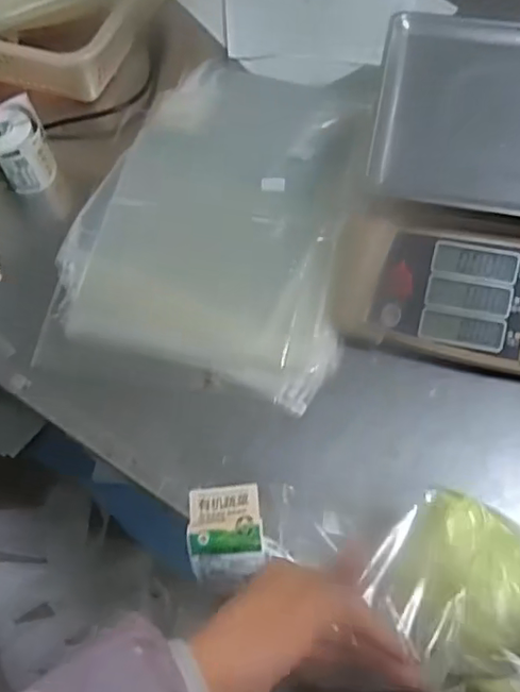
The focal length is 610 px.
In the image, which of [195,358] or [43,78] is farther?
[43,78]

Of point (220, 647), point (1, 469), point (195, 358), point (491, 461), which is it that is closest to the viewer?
point (220, 647)

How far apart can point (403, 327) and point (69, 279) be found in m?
0.341

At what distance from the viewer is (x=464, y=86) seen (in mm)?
574

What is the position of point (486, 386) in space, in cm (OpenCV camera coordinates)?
(20.6, 3.7, 55.5)

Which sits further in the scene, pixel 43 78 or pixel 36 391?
pixel 43 78

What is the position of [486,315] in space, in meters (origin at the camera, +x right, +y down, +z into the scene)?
(0.202, -0.028, 0.543)

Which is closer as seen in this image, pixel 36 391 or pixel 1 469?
pixel 36 391

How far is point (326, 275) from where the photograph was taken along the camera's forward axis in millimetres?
579

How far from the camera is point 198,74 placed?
2.496 ft

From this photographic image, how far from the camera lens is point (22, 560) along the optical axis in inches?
49.23

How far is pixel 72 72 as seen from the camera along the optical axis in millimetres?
706

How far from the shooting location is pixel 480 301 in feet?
1.782

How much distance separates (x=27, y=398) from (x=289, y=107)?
45.5 cm

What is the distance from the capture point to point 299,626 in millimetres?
319

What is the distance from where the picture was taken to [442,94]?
568mm

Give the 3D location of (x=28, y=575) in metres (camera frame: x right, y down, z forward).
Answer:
(-0.472, 0.467, 1.244)

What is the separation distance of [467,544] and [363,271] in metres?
0.259

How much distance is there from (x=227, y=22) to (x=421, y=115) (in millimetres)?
382

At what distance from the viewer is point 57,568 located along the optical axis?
4.048ft

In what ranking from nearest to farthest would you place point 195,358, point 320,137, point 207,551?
point 207,551 < point 195,358 < point 320,137

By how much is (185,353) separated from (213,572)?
0.684ft

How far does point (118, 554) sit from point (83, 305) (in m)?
0.746
